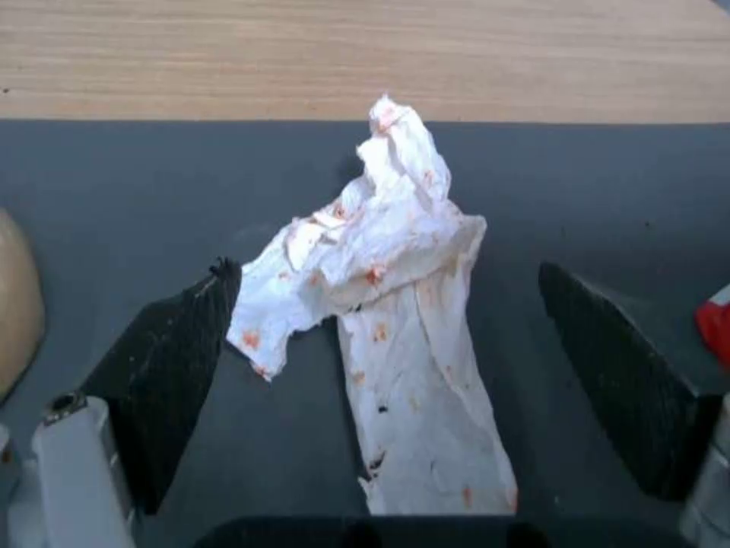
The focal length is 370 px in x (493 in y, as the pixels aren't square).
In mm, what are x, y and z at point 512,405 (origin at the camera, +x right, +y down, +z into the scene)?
(49, 34, 126)

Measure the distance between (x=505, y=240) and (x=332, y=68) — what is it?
0.425 feet

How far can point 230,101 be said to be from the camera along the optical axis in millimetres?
192

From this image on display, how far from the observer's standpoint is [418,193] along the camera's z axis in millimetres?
138

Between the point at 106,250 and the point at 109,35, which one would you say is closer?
the point at 106,250

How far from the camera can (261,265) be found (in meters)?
0.134

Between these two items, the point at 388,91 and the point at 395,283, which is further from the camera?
the point at 388,91

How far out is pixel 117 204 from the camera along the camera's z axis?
14.5 cm

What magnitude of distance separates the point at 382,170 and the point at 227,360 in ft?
0.246

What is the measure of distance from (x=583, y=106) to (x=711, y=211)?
0.085 meters

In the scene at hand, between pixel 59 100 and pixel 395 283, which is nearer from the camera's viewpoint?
pixel 395 283

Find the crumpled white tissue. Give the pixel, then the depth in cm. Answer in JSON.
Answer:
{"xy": [388, 305], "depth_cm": 12.5}

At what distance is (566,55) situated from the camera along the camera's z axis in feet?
0.931

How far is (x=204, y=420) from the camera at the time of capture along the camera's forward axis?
10.9 cm

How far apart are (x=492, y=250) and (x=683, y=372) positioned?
91 millimetres

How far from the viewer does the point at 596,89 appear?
261 mm

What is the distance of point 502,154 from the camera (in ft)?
0.658

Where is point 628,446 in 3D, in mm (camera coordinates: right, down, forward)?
(61, 30, 86)
